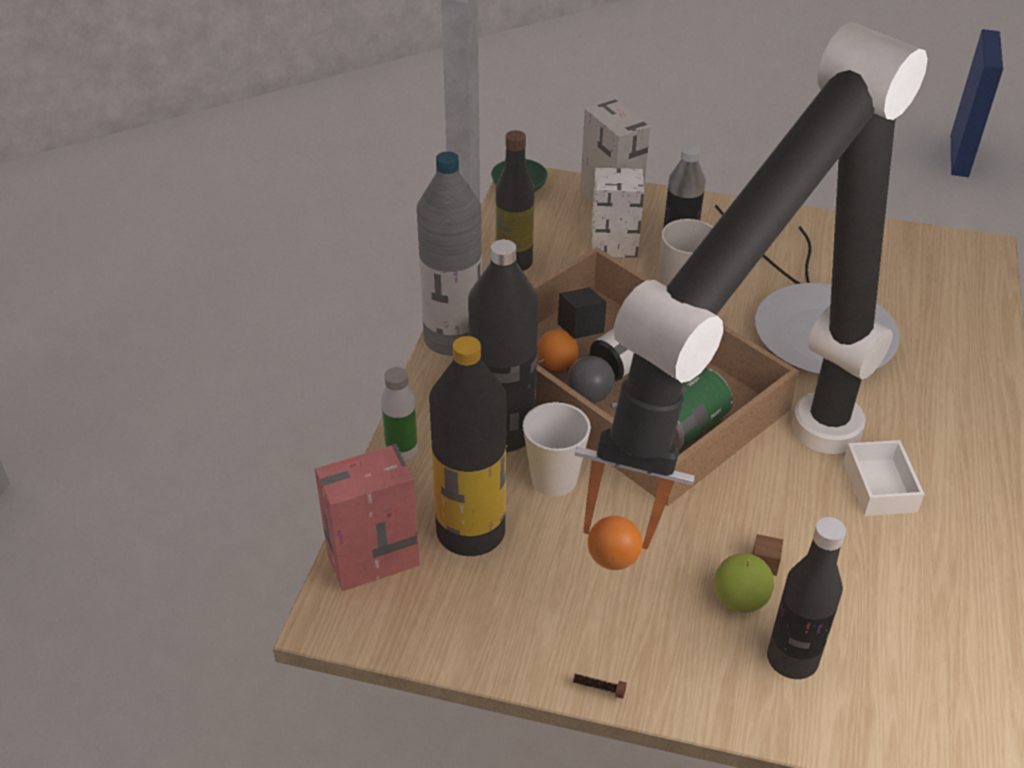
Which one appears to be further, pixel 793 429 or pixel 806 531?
pixel 793 429

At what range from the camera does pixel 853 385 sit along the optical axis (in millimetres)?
1570

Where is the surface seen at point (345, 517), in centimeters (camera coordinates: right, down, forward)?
(-18.9, 15.2, 137.3)

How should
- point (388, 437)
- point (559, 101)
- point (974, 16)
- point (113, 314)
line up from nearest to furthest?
point (388, 437) < point (113, 314) < point (559, 101) < point (974, 16)

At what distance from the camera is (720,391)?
5.318 ft

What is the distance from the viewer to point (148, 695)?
2327 mm

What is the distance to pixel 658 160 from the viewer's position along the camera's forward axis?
369.9 centimetres

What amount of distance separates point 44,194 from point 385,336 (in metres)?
1.216

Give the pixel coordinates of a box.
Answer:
(617,211)

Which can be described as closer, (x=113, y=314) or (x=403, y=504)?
(x=403, y=504)

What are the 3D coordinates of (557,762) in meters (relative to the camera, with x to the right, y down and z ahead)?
(0.084, 0.699, 2.232)

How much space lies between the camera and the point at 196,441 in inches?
110.97

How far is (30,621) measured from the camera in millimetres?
2449

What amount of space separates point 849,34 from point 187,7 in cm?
291.1

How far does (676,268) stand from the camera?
1811 millimetres

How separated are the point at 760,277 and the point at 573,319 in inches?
15.02

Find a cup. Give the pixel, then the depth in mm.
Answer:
(555, 433), 1582 mm

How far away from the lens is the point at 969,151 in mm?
3584

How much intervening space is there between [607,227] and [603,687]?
807 mm
